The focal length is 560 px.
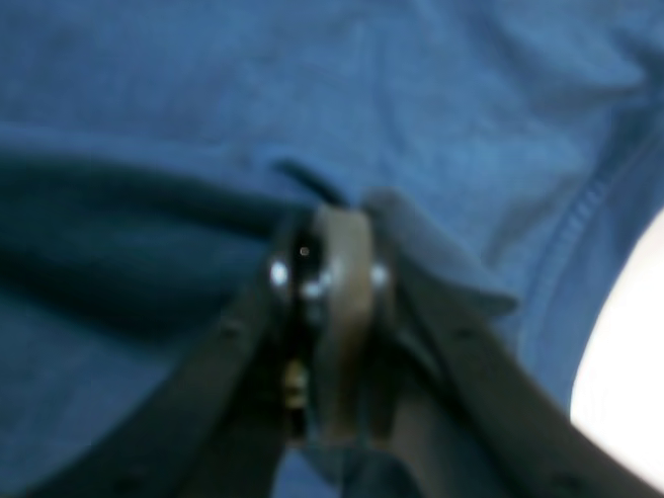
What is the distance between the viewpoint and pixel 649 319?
0.637 ft

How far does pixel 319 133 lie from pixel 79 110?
0.071 meters

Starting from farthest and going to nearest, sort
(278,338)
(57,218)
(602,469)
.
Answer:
(57,218) > (278,338) > (602,469)

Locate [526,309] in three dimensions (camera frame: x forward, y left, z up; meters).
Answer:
(0.173, -0.062, -0.019)

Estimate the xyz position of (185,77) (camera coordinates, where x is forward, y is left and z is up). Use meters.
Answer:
(0.176, 0.044, 0.052)

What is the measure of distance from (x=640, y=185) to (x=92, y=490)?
179mm

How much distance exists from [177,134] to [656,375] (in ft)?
0.595

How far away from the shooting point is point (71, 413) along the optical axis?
0.143 m

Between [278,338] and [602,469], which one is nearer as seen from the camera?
[602,469]

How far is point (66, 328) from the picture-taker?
0.148m

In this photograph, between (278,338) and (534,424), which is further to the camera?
(278,338)

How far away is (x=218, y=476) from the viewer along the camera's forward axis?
0.066 meters

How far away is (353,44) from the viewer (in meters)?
0.184

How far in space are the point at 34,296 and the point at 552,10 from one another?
0.616ft

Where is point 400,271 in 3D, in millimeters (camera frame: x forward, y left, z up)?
(98, -12, -4)

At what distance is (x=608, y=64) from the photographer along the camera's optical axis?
190mm

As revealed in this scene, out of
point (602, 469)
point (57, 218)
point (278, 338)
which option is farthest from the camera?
point (57, 218)

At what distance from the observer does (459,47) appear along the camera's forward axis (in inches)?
7.37

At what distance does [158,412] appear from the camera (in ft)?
0.219

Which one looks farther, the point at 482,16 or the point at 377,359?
the point at 482,16

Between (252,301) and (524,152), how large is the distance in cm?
12.2

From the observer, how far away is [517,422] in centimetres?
6.4

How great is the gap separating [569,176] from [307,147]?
0.280 feet
